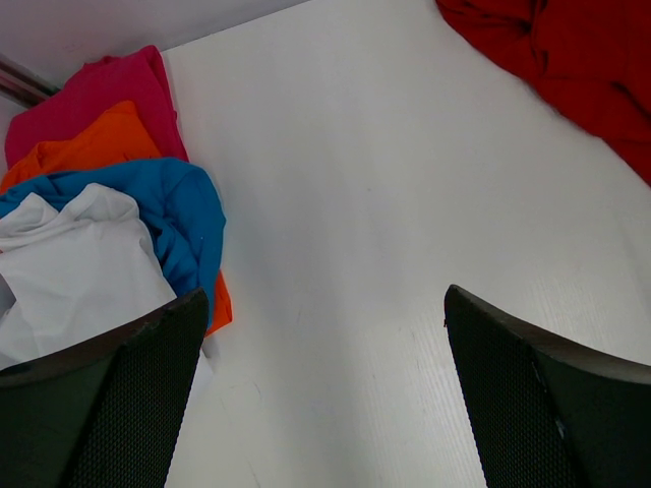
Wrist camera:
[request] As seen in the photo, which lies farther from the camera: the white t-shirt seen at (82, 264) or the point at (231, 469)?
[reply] point at (231, 469)
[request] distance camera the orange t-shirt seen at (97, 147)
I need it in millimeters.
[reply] 406
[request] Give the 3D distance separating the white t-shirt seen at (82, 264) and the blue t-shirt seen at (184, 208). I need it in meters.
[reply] 0.103
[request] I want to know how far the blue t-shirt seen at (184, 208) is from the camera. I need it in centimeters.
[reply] 39.7
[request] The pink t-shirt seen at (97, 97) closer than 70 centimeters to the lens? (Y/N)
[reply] Y
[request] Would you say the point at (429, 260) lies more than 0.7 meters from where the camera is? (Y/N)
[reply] N
